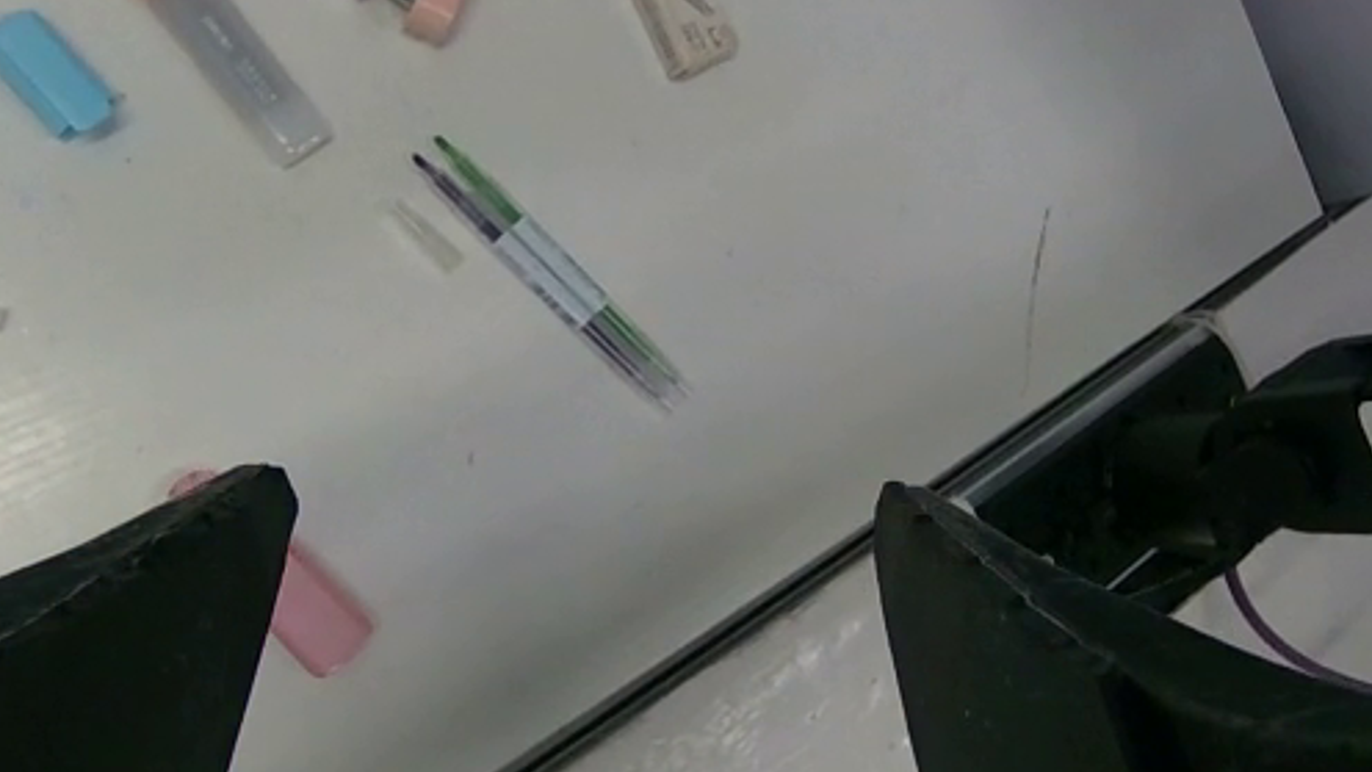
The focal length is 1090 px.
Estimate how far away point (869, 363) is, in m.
0.501
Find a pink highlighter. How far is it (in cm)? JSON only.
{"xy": [322, 623], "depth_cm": 37.9}
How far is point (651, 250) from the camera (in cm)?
45.8
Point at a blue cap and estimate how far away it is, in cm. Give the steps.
Position in the image: (26, 51)
Edges: (23, 102), (75, 52)
Size in the image = √((75 - 23)² + (102 - 52)²) = 72 px
Actual size ≈ 2.4 cm
Depth = focal length × actual size / size in the image = 1090 × 2.4 / 72 = 36.3 cm
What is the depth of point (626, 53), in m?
0.462
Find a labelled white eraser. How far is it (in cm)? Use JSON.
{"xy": [690, 29], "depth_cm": 45.9}
